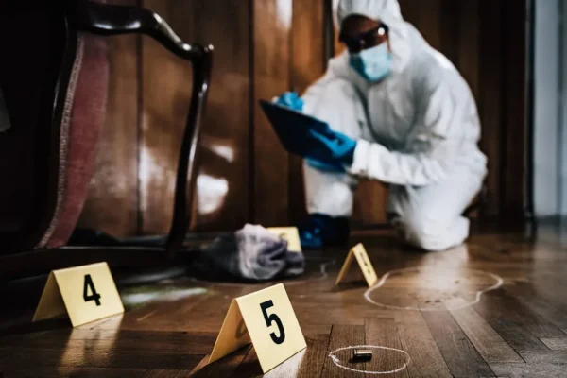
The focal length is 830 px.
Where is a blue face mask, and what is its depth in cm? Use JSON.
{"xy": [372, 62], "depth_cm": 280.1}
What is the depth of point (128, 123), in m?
2.791
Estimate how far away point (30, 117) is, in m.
1.832
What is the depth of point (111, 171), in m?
2.740
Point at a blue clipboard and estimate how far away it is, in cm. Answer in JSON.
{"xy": [293, 127], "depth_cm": 272.4}
